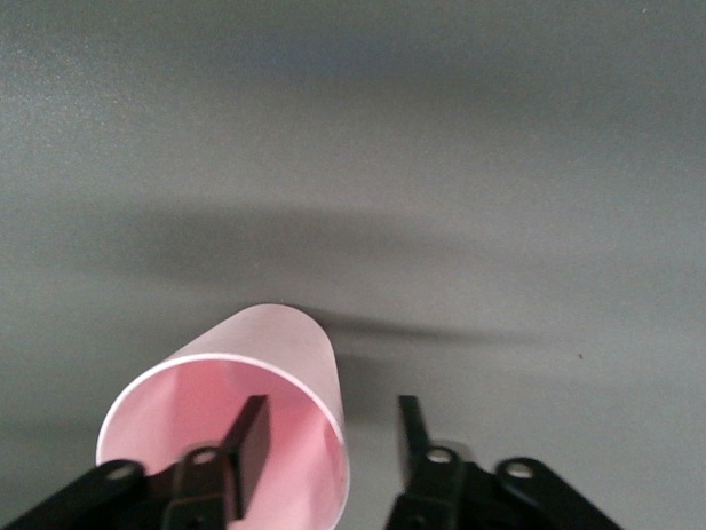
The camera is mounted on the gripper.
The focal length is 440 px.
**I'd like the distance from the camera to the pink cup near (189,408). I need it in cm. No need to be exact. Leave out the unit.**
17

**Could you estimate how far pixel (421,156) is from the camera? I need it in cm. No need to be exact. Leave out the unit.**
19

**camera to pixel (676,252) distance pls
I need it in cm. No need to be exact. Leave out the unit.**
20

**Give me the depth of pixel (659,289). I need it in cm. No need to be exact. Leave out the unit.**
20

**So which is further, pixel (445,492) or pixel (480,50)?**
pixel (480,50)

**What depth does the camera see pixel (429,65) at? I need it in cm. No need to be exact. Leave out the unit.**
18

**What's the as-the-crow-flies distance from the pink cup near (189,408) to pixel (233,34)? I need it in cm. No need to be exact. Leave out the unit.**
15

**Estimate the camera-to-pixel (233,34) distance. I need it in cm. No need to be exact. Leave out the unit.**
18

